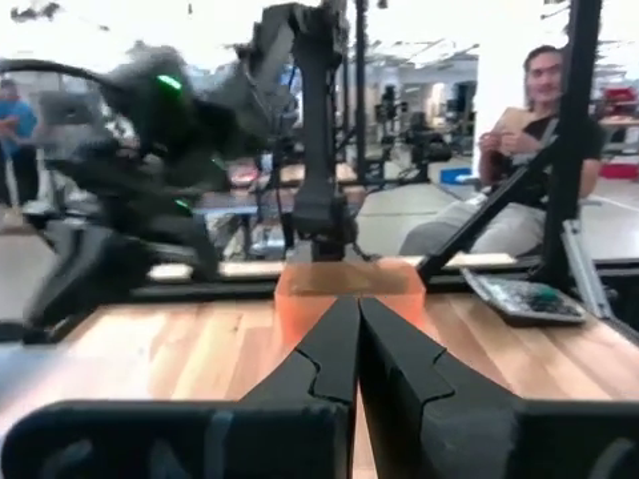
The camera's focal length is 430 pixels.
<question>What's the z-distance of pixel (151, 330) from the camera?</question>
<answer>60.4cm</answer>
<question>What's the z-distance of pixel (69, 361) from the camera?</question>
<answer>43.6cm</answer>
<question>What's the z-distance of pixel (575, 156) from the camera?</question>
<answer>62.8cm</answer>
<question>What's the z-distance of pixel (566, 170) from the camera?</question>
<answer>63.8cm</answer>
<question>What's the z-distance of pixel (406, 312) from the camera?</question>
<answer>53.0cm</answer>
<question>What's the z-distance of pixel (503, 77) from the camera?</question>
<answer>439.9cm</answer>
